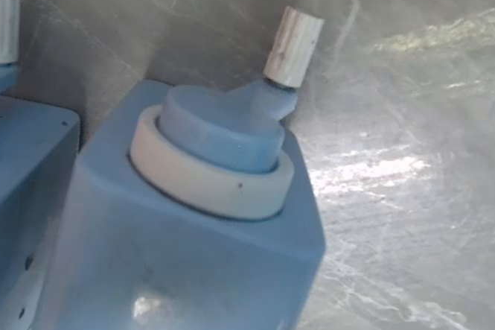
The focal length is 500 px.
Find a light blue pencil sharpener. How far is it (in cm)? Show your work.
Pixel: (184, 261)
Endpoints: (68, 189), (314, 276)
Size in pixels = sqrt((314 - 68)**2 + (276 - 189)**2) = 261 px
Physical size ~ 5.0 cm
Distance from the camera = focal length * physical size / size in pixels = 500 * 5.0 / 261 = 9.6 cm
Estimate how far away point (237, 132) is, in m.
0.096
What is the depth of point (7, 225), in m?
0.118
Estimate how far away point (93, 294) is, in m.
0.100
